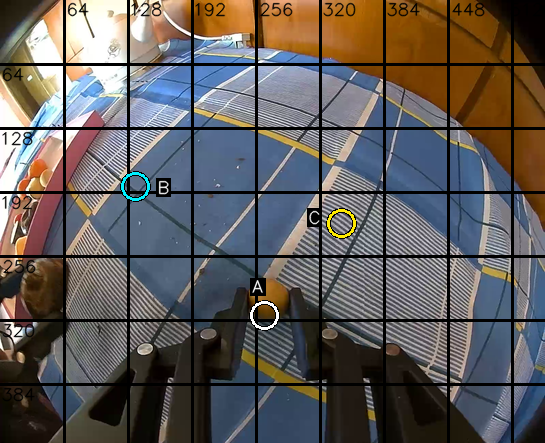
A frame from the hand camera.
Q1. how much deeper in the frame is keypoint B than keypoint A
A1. Approx. 4.8 cm

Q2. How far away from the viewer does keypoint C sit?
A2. Approx. 13.9 cm

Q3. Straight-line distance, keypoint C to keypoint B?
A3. Approx. 17.6 cm

